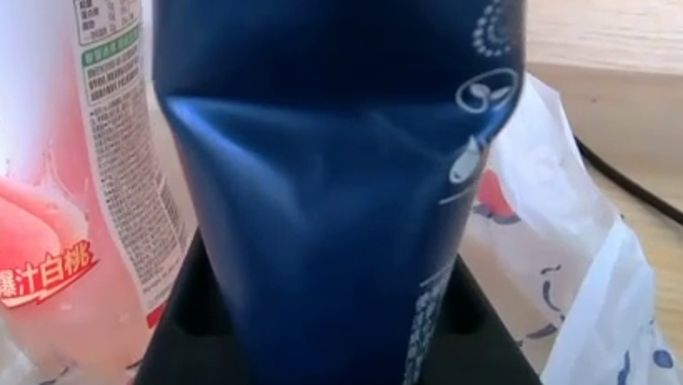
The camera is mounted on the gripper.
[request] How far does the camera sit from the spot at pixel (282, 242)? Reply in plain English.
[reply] Somewhere near 5.1 cm.
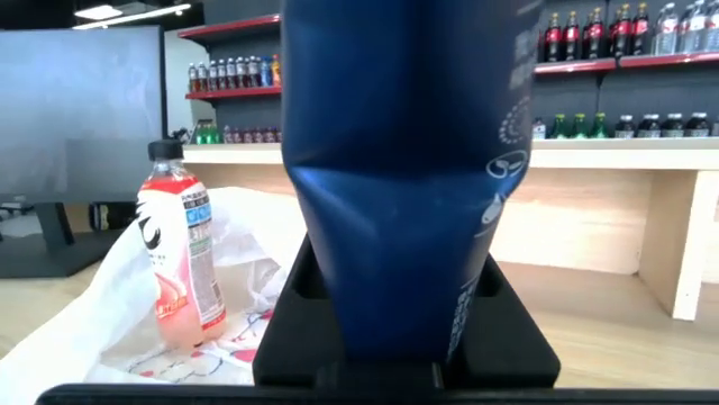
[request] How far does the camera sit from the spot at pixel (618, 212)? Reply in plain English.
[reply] Somewhere near 46.9 cm.
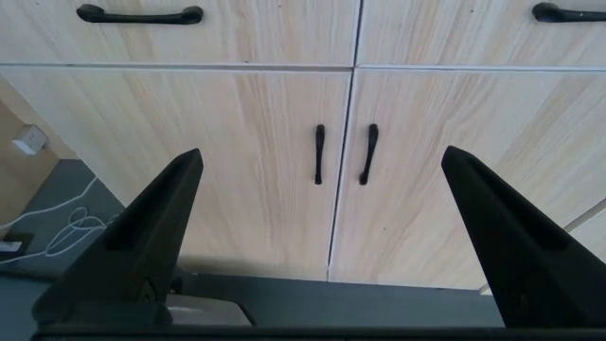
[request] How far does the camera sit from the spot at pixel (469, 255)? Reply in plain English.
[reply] Somewhere near 76.0 cm.
